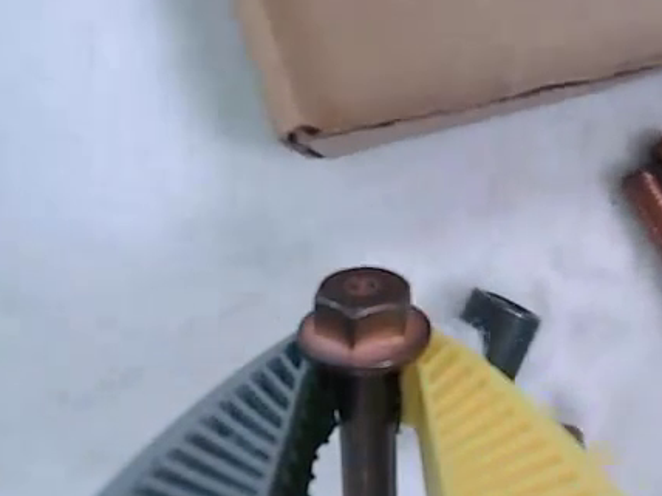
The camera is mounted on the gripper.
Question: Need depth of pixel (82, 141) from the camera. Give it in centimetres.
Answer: 19.3 cm

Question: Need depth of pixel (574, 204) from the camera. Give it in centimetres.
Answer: 17.0 cm

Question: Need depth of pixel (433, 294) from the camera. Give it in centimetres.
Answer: 17.7 cm

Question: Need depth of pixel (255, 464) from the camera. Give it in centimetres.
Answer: 9.2 cm

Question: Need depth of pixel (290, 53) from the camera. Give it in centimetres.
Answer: 17.4 cm

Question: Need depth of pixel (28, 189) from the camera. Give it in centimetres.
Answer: 19.6 cm

